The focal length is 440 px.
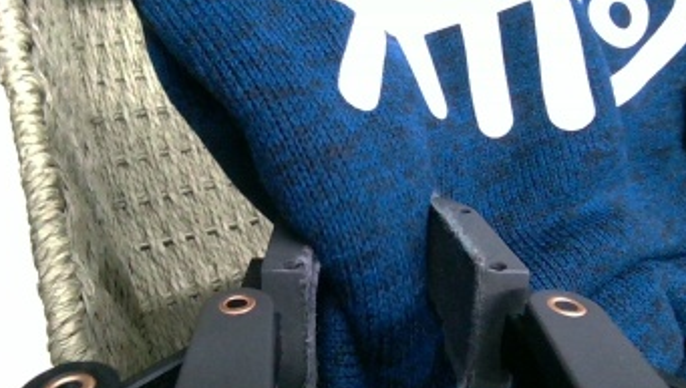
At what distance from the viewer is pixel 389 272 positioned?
3.42 inches

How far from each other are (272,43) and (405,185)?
3.8 cm

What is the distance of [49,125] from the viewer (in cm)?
9.9

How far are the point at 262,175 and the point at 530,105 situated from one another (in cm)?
7.8

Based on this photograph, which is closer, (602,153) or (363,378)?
(363,378)

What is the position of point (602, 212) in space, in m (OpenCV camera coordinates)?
(0.072, 0.005, 0.122)

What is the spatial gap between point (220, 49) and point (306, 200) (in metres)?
0.032

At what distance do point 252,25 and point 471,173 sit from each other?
66mm

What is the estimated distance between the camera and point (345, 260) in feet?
0.276

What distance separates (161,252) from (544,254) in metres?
0.166

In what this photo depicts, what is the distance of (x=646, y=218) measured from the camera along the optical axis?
139 millimetres

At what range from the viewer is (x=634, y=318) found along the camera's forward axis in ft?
0.355

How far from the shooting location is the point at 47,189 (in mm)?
87

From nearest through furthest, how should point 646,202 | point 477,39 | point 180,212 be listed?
point 477,39, point 646,202, point 180,212

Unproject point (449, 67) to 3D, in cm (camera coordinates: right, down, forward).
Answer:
(2.8, -3.3, 11.5)

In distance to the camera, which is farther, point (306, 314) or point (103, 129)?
point (103, 129)

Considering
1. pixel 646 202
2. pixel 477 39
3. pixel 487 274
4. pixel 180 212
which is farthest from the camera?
pixel 180 212

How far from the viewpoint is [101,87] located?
23.6cm

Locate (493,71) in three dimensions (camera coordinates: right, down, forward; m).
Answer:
(0.041, -0.033, 0.119)

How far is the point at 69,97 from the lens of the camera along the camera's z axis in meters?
0.146

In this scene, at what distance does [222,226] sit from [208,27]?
149 mm

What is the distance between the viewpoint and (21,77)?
0.315ft

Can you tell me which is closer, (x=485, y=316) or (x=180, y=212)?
(x=485, y=316)
